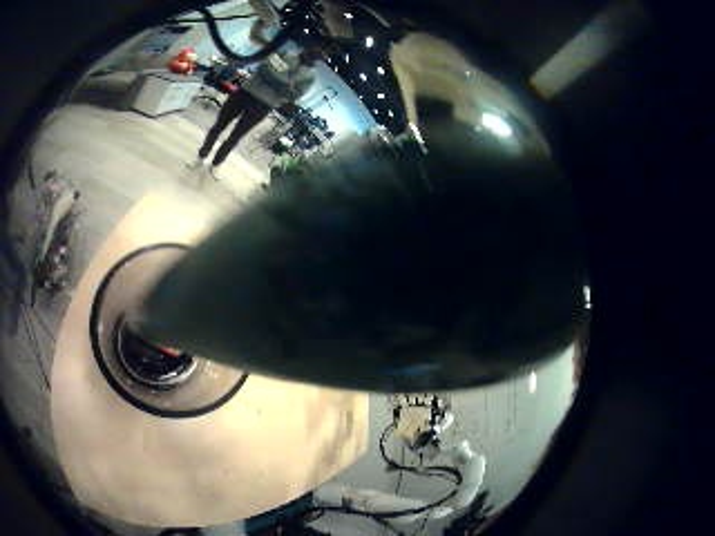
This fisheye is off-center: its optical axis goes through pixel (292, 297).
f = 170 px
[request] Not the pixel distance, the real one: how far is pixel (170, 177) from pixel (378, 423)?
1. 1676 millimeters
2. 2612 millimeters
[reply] 2
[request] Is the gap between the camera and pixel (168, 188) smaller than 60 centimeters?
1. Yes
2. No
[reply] 2
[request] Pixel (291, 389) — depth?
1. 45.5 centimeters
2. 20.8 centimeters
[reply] 1
